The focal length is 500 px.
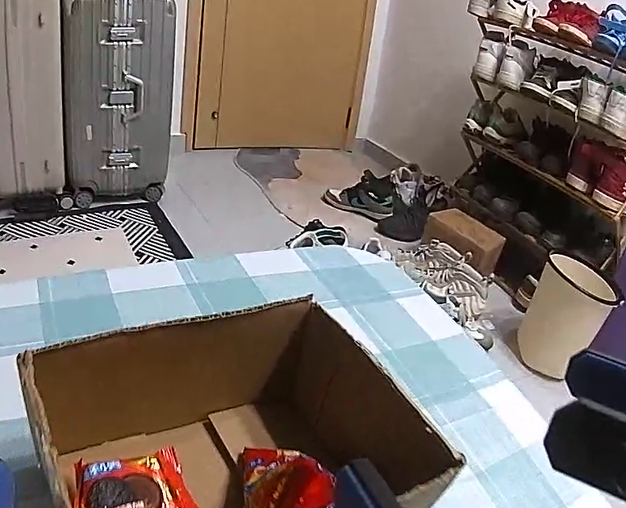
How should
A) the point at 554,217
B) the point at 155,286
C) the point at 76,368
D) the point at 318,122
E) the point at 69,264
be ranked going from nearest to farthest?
1. the point at 76,368
2. the point at 155,286
3. the point at 69,264
4. the point at 554,217
5. the point at 318,122

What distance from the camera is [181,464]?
12.96 inches

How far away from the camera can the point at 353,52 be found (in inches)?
103.57

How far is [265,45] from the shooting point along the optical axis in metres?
2.338

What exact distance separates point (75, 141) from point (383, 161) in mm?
1717

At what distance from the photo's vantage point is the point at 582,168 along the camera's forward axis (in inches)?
59.09

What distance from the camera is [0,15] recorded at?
1163mm

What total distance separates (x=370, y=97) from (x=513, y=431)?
2.617m

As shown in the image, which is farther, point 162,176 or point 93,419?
point 162,176

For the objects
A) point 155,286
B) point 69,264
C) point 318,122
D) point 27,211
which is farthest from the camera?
point 318,122

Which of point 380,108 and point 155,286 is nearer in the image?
point 155,286

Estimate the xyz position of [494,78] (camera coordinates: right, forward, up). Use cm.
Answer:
(70.6, 169.6, 65.7)

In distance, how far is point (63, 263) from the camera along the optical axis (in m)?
1.315

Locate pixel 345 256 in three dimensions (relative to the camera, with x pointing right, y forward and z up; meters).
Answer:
(0.045, 0.690, -0.003)

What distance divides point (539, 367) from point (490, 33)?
121.8 cm

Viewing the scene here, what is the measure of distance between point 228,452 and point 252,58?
90.52 inches

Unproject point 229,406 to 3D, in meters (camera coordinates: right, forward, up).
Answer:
(-0.063, 0.372, -0.119)

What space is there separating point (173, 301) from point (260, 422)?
0.665ft

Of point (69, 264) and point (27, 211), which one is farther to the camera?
point (27, 211)

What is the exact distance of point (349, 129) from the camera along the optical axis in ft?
9.438

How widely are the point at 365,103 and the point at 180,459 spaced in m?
2.751

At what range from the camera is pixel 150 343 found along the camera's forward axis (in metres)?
0.307

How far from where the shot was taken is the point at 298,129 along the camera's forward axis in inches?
105.84
